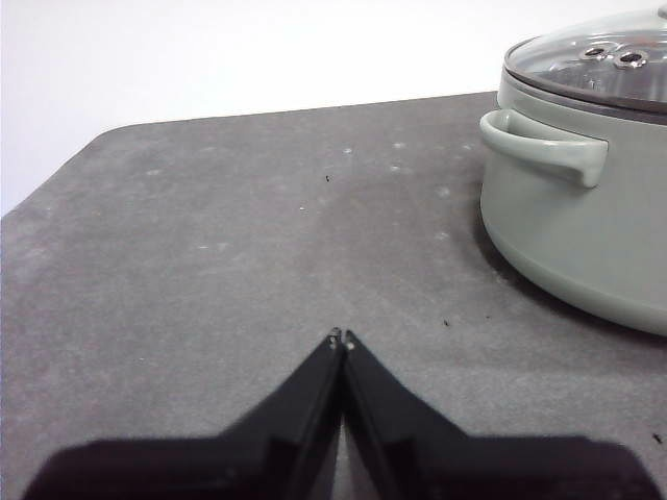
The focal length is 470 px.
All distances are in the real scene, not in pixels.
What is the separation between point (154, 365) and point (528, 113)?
269 mm

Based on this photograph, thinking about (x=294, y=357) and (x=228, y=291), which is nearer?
(x=294, y=357)

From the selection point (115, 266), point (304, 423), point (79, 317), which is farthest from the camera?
point (115, 266)

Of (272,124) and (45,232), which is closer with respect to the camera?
(45,232)

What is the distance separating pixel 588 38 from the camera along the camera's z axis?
36.4 cm

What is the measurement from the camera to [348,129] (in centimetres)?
64.1

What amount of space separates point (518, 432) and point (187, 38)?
2.184 feet

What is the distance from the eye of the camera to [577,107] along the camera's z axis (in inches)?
9.57

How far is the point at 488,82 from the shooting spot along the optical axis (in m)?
0.761

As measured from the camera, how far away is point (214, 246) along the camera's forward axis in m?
0.408

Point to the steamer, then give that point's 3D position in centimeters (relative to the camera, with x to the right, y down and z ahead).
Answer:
(583,228), at (13.1, -1.2, 25.8)

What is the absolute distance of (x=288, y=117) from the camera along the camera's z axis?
0.713 metres

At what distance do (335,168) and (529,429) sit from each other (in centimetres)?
36.4

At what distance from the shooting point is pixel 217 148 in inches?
24.37

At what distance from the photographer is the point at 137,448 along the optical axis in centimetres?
5.6

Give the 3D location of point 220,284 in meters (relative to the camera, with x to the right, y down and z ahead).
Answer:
(-0.092, 0.026, 0.359)

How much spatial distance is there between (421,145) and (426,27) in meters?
0.248

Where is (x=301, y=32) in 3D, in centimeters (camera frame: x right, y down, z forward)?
(-5.8, -31.7, 69.1)
